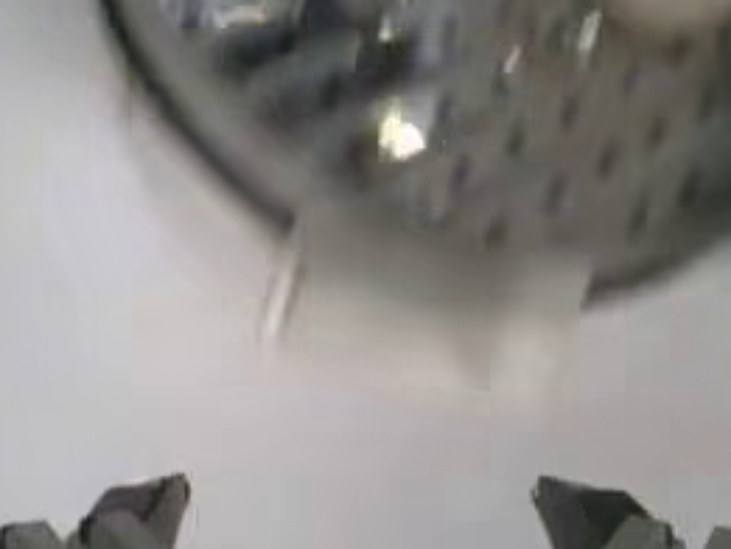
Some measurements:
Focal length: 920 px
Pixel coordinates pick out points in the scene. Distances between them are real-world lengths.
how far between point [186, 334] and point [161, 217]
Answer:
59 mm or so.
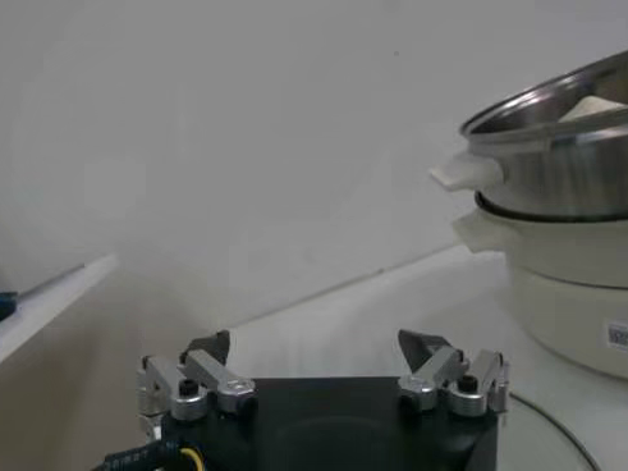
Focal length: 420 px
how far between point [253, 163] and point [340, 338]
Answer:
306 mm or so.
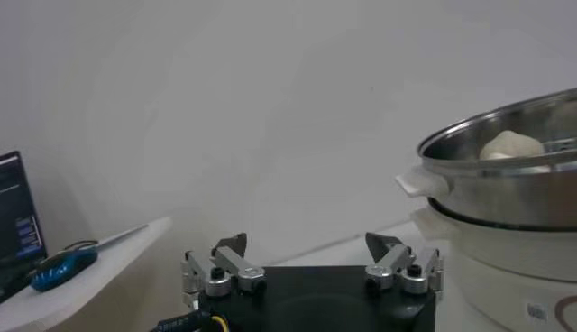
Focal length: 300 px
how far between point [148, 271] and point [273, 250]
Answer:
324 mm or so.
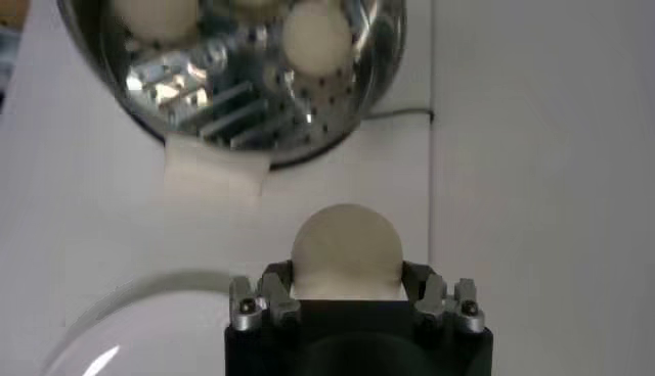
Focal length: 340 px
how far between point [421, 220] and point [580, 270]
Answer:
326 mm or so.
